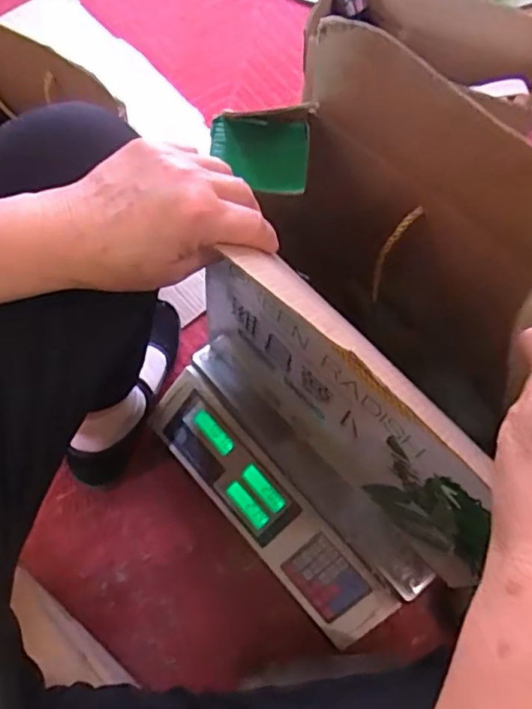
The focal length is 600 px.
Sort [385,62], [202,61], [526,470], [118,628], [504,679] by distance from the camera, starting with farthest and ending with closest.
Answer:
[202,61] > [118,628] > [385,62] > [526,470] > [504,679]

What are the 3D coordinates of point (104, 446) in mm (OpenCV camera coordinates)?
(-172, 98, 629)

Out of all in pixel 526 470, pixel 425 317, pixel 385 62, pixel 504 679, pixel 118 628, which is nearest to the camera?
pixel 504 679

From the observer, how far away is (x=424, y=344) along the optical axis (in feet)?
1.82

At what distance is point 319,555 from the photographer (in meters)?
0.63

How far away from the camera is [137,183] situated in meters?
0.30

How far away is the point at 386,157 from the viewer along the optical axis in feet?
1.46

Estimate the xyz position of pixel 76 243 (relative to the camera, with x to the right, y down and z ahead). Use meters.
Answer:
(-0.097, -0.056, 0.303)

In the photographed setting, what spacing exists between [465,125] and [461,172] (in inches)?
1.65

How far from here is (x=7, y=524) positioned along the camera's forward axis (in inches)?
15.80

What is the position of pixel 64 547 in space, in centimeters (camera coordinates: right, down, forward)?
(-23.2, 22.2, 67.8)

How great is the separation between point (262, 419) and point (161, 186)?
0.37m

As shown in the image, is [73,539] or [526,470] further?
[73,539]

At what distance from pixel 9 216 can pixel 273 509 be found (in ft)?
1.45

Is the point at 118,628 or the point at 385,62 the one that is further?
the point at 118,628

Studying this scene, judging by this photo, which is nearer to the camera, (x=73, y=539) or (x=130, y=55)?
(x=73, y=539)

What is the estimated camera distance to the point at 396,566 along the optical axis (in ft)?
1.90

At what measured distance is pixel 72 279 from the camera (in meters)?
0.31

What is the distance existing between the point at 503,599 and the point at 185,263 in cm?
22.1

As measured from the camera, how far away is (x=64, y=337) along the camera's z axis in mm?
389

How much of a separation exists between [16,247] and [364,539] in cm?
43.8

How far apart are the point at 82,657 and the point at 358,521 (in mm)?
283

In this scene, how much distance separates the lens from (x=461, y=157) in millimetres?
385
